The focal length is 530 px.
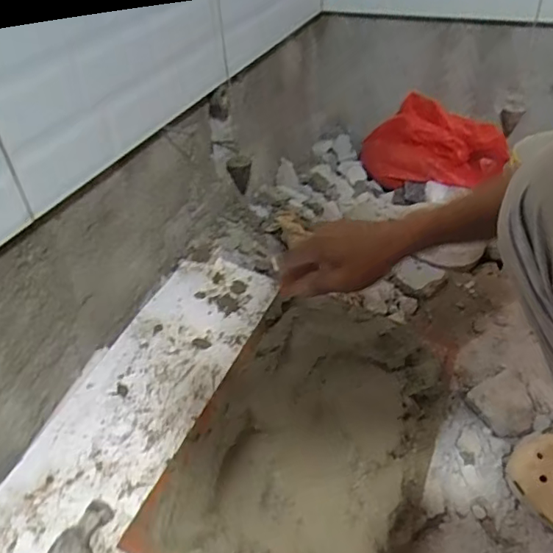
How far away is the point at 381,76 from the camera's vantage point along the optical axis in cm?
130.2

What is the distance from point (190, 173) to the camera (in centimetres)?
80.6

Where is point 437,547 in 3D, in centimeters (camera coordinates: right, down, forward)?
(16.7, 28.0, 54.6)

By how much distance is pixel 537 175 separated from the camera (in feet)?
1.14

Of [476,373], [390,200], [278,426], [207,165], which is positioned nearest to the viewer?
[278,426]

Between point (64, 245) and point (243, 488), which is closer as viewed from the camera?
point (243, 488)

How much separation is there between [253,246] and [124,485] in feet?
1.41

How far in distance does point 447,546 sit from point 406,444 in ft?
0.35

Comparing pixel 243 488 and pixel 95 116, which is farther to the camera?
pixel 95 116

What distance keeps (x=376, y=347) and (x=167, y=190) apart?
36.4cm

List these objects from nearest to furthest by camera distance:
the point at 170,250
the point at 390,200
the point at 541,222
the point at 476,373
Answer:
the point at 541,222 < the point at 476,373 < the point at 170,250 < the point at 390,200

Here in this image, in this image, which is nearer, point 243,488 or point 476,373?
point 243,488

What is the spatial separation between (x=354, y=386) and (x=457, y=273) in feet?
1.06

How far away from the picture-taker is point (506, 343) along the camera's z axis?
2.462ft

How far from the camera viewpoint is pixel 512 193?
37.4 centimetres

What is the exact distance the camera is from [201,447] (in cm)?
55.3

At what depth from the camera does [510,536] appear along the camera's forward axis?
1.820 ft

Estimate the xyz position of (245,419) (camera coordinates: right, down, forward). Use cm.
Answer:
(-3.3, 15.3, 56.5)

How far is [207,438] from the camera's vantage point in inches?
22.00

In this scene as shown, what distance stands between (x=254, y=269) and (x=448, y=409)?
13.31 inches

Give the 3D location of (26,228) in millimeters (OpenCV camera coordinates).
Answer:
(-243, -47, 514)

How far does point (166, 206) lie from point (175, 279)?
106mm

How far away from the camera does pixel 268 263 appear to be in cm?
83.5
